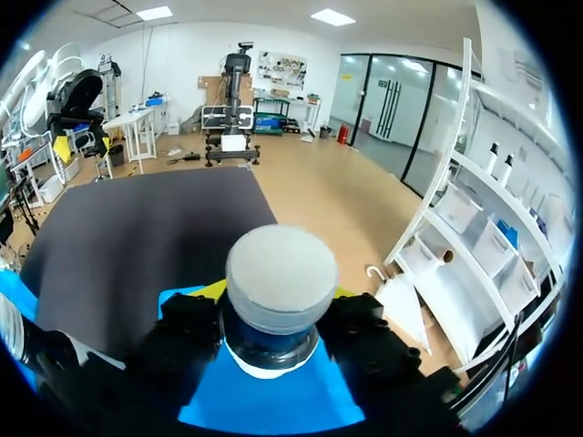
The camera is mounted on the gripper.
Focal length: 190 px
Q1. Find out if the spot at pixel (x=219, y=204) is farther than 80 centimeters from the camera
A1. No.

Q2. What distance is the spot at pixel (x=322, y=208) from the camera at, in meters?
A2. 1.844 meters, roughly.

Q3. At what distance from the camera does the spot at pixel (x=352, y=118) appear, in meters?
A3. I'd estimate 3.634 meters.

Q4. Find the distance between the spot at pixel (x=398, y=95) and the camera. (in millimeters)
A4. It's about 2441 millimeters away.

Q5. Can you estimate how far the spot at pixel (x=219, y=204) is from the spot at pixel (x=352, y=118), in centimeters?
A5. Around 416.6 centimeters, point to point.

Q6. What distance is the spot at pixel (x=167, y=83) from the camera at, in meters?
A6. Somewhere near 2.605 meters.

